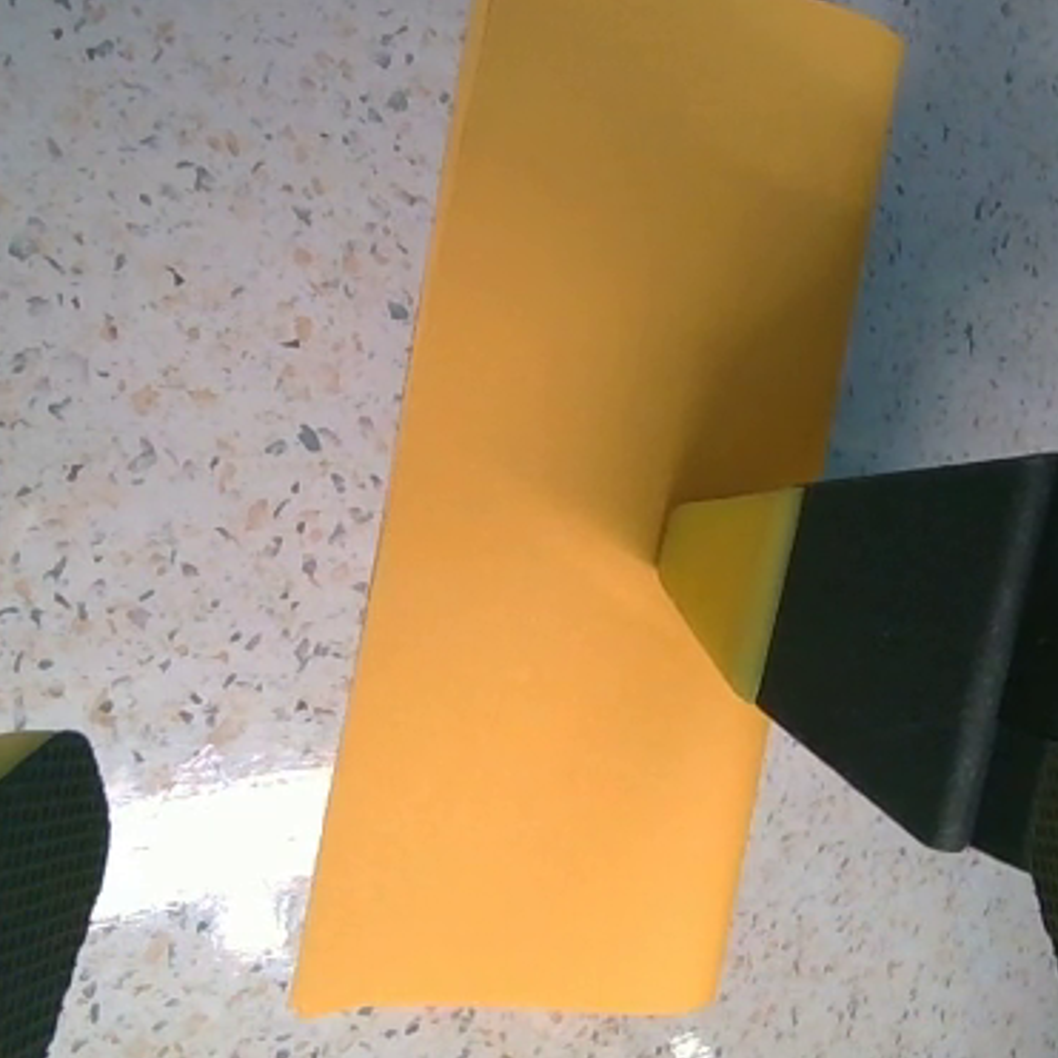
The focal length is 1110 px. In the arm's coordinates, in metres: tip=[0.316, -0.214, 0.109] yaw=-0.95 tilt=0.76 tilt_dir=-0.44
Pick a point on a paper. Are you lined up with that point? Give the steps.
Paper: pixel (660, 172)
Where the gripper would land if lowered straight down: (157, 544)
Gap right in the image ≈ 0.093 m
Gap up in the image ≈ 0.059 m
Image right, in the arm's axes = (cos(yaw), sin(yaw)) = (cos(-0.95), sin(-0.95)) = (0.582, -0.813)
Image up, in the arm's axes = (-sin(yaw), cos(yaw)) = (0.813, 0.582)
Move = gap right × image right + gap up × image up = 0.093 × (0.582, -0.813) + 0.059 × (0.813, 0.582) = (0.102, -0.041) m
Goal = tip + move = (0.316, -0.214) + (0.102, -0.041) = (0.418, -0.255) m
Length of the move = √(0.102² + (-0.041)²) = 0.110 m
Lined up (within 0.02 m)? 0.110 ≥ 0.02, so no
